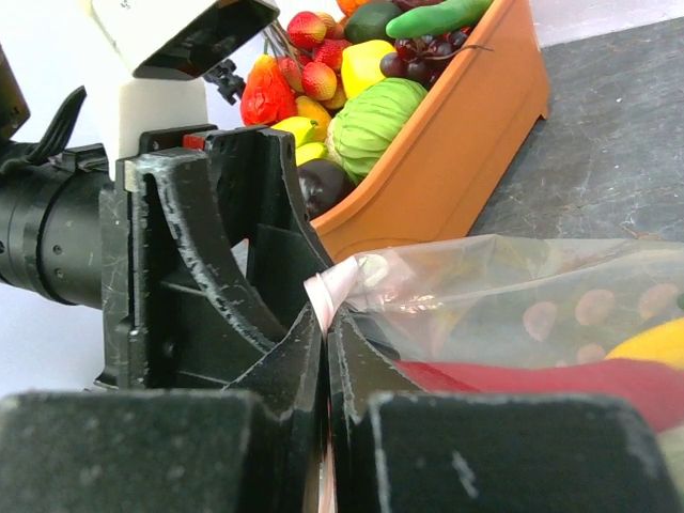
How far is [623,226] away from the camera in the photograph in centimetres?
39.5

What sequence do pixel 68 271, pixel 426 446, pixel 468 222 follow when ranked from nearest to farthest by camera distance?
1. pixel 426 446
2. pixel 68 271
3. pixel 468 222

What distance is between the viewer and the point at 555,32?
1.966 feet

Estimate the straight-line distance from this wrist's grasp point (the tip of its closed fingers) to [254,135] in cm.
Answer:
8.6

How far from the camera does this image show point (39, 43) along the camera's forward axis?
657mm

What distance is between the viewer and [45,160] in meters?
0.172

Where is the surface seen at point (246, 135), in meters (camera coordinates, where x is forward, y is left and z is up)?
(0.185, 0.039, 0.049)

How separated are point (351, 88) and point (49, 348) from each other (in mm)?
623

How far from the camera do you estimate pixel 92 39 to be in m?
0.130

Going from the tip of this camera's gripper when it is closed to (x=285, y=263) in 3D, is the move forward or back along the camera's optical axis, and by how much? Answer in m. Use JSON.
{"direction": "forward", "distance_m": 0.053}

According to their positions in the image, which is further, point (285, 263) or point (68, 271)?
point (285, 263)

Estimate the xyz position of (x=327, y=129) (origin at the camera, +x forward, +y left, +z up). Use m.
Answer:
(0.496, 0.016, 0.136)

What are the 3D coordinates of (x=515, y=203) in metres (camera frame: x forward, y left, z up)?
(0.477, -0.178, 0.054)

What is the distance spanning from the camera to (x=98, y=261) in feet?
0.512

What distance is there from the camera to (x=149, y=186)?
125 mm

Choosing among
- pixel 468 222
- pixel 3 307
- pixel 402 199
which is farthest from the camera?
pixel 3 307

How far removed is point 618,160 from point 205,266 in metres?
0.438

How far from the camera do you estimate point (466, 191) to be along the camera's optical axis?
17.19 inches

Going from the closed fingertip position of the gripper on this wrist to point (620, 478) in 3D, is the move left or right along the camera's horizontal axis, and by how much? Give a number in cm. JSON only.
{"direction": "right", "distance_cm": 2.4}

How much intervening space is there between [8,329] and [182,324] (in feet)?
2.301

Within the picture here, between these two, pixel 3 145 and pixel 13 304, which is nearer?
pixel 3 145

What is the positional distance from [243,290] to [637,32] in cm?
59.6

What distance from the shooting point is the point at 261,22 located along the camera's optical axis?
15.8cm

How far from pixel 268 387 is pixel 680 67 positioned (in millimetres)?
559

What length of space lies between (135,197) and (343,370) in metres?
0.078

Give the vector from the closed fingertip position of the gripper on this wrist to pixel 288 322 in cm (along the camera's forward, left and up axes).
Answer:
(5.7, 1.9, -1.2)
